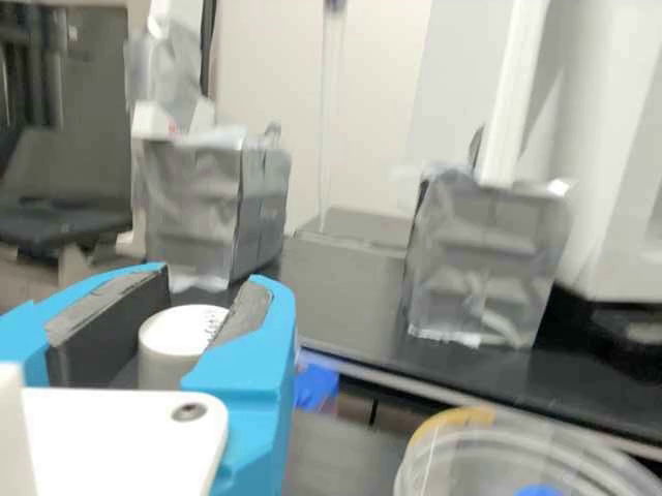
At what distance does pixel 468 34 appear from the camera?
447 mm

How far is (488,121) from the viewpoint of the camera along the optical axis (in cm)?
30.2

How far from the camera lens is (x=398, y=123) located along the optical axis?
3.516 feet

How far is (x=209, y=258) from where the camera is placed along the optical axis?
36.6 cm

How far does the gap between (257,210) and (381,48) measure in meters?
0.805

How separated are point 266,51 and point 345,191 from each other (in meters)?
0.399

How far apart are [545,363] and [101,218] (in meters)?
0.398

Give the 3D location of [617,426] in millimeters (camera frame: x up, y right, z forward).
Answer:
(-93, 147, 237)

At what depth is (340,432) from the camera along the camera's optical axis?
0.208m

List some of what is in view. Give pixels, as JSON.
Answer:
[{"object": "short white cylinder", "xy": [174, 338]}]

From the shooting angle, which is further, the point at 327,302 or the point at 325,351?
the point at 327,302

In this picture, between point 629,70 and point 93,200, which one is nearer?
point 629,70

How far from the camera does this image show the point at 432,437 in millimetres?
181

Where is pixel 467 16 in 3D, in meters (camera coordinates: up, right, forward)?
(0.232, 0.131, 0.455)

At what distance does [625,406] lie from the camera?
257 mm

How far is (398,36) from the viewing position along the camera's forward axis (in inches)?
40.31

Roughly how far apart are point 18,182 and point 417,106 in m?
0.832

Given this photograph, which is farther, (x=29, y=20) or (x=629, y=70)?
(x=29, y=20)
